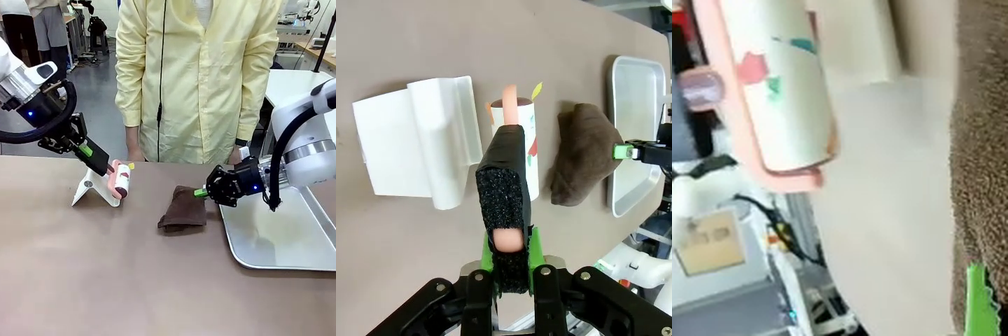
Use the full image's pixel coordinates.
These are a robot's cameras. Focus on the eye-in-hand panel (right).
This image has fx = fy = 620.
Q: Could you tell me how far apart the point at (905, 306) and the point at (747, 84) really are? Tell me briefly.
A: About 281 millimetres, straight-line.
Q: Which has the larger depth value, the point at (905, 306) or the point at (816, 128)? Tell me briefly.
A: Probably the point at (905, 306).
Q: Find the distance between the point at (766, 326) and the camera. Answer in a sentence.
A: That's 5352 millimetres.
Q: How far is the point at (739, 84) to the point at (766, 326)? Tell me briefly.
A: Best guess: 5280 millimetres.
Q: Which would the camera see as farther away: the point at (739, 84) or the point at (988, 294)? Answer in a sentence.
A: It would be the point at (739, 84).
